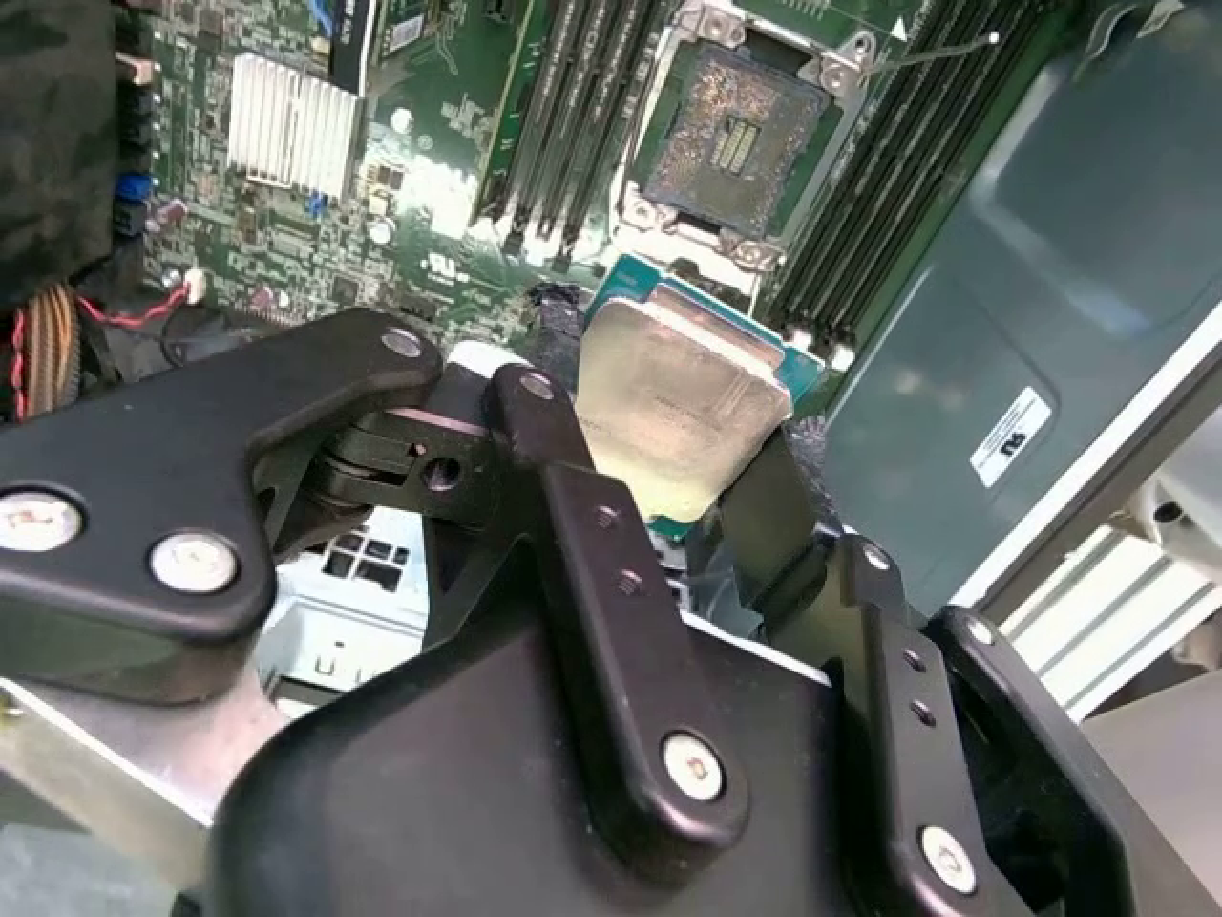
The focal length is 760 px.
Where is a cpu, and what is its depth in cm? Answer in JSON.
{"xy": [673, 381], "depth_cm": 14.1}
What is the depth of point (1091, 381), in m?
0.20
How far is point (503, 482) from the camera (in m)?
0.10
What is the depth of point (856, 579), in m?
0.11
